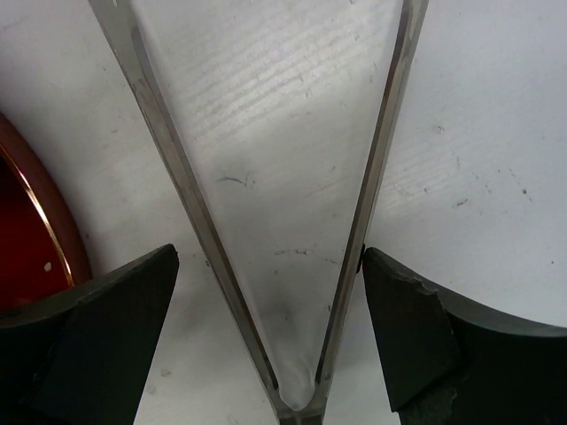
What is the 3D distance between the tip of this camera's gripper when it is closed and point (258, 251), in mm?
25

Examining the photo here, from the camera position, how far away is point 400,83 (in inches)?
5.89

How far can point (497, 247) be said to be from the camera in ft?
0.554

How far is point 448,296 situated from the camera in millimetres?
93

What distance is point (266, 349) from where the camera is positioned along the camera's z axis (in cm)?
18.9

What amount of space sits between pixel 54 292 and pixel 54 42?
121 millimetres

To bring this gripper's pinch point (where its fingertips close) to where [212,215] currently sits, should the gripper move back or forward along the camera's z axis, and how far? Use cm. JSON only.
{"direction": "forward", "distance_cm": 2.0}

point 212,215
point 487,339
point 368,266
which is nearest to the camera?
point 487,339

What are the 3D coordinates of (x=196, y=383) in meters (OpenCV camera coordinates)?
(-0.050, 0.095, 0.197)

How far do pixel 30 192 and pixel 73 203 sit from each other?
0.030 m

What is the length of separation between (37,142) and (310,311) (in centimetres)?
15.6

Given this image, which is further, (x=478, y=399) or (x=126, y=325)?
(x=126, y=325)

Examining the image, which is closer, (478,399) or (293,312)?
(478,399)

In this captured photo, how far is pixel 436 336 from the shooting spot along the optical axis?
8.1 centimetres

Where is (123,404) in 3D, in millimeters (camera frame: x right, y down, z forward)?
(-48, 56, 103)

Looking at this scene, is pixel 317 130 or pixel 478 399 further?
pixel 317 130

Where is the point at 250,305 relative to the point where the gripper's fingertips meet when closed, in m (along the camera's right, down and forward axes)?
(-0.011, 0.029, 0.033)

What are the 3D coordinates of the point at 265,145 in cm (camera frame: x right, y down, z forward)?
(-0.8, -3.3, 15.9)

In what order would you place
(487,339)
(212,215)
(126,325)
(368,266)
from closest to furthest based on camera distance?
1. (487,339)
2. (126,325)
3. (368,266)
4. (212,215)

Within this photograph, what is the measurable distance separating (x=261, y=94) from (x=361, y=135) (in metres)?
0.048

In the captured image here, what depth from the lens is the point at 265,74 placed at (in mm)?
151

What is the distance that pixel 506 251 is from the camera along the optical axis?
16.9 cm

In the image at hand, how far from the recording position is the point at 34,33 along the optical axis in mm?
149

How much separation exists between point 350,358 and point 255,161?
118 millimetres

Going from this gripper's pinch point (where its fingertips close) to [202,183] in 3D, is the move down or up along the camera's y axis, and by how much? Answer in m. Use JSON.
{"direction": "up", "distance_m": 0.033}

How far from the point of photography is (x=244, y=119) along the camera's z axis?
0.156m

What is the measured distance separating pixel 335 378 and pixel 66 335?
0.154 m
